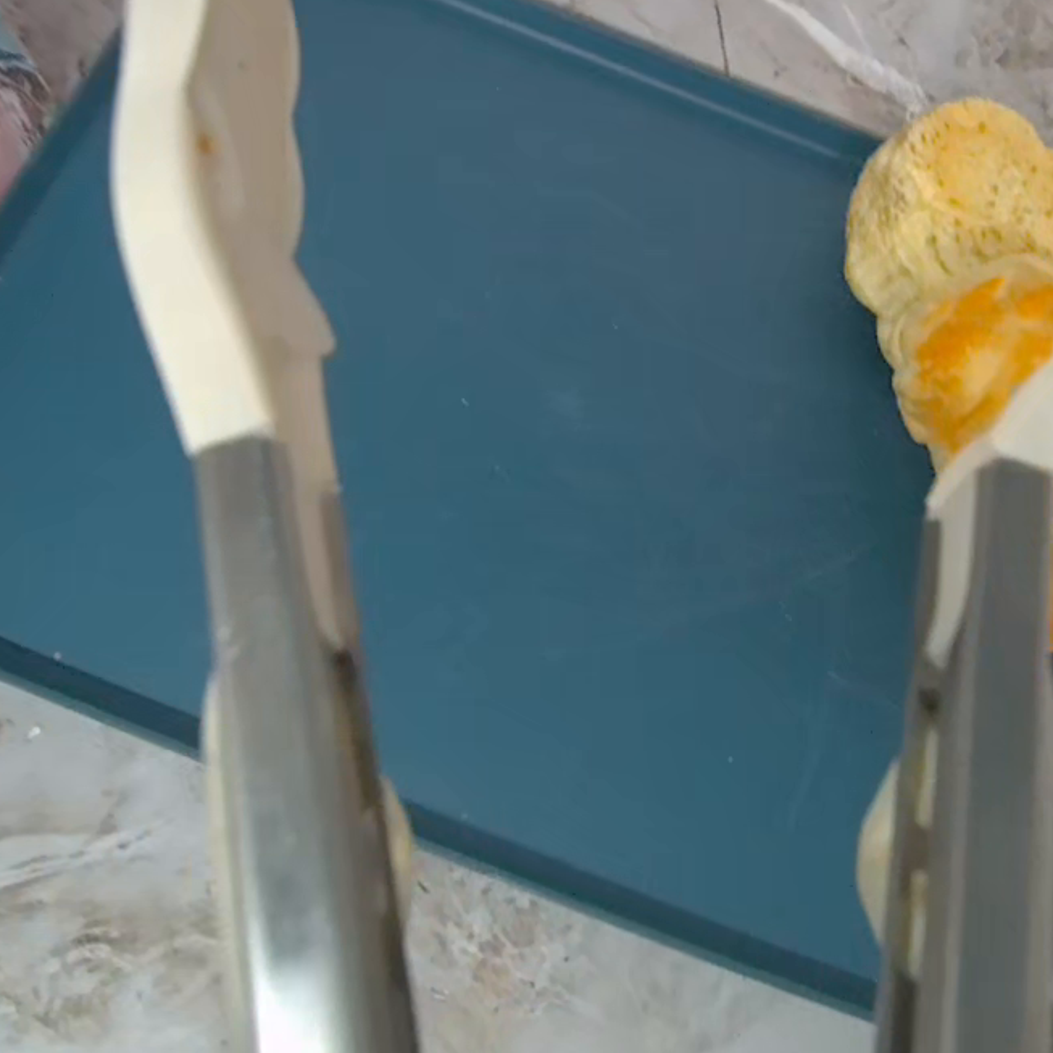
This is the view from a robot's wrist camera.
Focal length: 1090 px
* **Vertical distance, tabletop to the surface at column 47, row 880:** 0 mm
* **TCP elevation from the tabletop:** 235 mm
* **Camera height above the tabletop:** 340 mm
